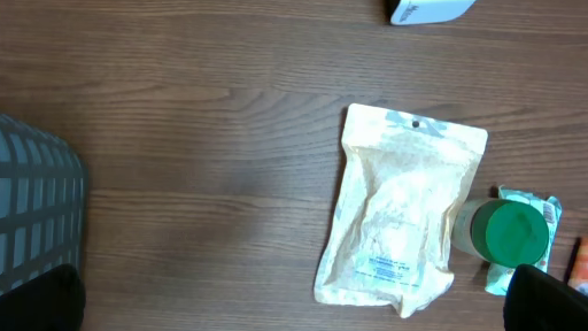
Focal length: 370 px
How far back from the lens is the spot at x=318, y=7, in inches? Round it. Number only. 17
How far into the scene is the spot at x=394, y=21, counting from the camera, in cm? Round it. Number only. 44
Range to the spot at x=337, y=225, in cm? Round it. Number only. 43
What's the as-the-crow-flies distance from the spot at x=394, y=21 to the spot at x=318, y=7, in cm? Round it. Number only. 9
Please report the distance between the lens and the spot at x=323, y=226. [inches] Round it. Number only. 17
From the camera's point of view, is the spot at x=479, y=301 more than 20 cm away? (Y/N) Y
